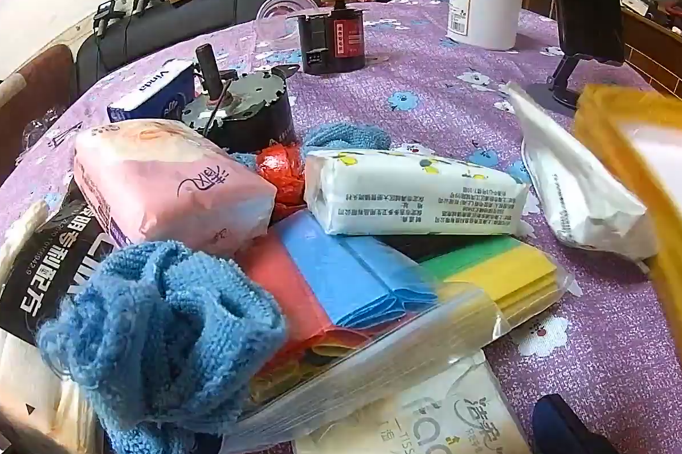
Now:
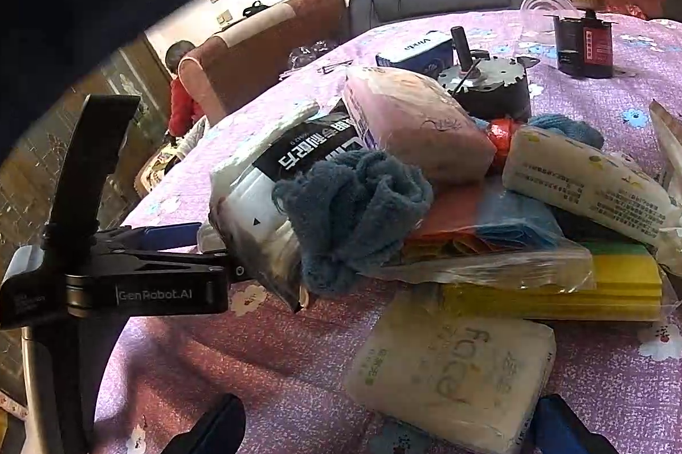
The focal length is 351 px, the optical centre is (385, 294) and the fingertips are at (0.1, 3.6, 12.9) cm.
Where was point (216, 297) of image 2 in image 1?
out of view
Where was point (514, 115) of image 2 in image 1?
[278, 138]
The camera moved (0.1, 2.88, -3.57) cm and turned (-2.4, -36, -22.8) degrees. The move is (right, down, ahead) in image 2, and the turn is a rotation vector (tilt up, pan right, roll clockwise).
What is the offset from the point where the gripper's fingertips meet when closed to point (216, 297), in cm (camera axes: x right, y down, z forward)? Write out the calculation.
In image 1: out of view, so can't triangulate
Depth by eye ~ 13.8 cm
Right of the camera ~ -7.3 cm
Down from the camera ~ 0.1 cm
Offset = (right, down, depth) - fingertips = (-7.3, 0.1, 13.8) - (0.1, 3.6, 12.9) = (-7.4, -3.5, 0.9) cm
Between the fingers? no
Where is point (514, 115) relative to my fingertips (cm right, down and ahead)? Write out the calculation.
In image 1: (278, 138)
Lens distortion: too large to triangulate
Depth by eye ~ 18.1 cm
Right of the camera ~ 7.7 cm
Down from the camera ~ -10.8 cm
Offset = (right, down, depth) - fingertips = (7.7, -10.8, 18.1) - (0.1, 3.6, 12.9) = (7.6, -14.4, 5.2) cm
Between the fingers? no
